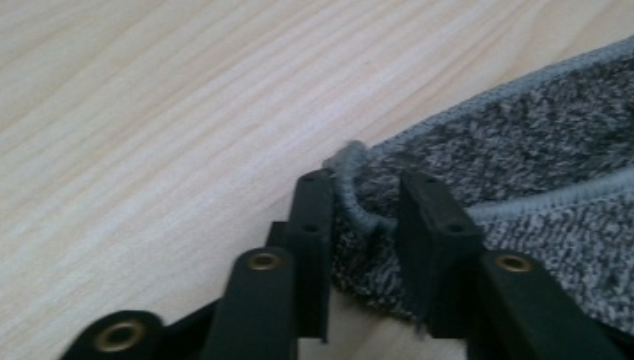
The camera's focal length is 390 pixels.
(1) Find the depth of the cloth at (560, 149). No need to be exact. Don't use digits.
Solution: eleven centimetres
(2) depth of the point at (29, 112)
No need to be exact. Don't use digits.
Solution: thirteen centimetres
(3) Which one is deeper in the image, the point at (326, 34) or the point at (588, 201)?
Solution: the point at (326, 34)
(4) What's the range from the camera to the point at (149, 25)? No need to be exact. Don't use digits.
Solution: fifteen centimetres
(5) For this image, determine the depth of the point at (606, 192). No need to be exact. Don't use digits.
Solution: ten centimetres
(6) Which of the point at (475, 328) or the point at (6, 197) is the shorter distance from the camera?
Solution: the point at (475, 328)
(7) Between the point at (606, 192) and the point at (326, 34), what's the distance? No need to be exact. Don't use digits.
Solution: ten centimetres
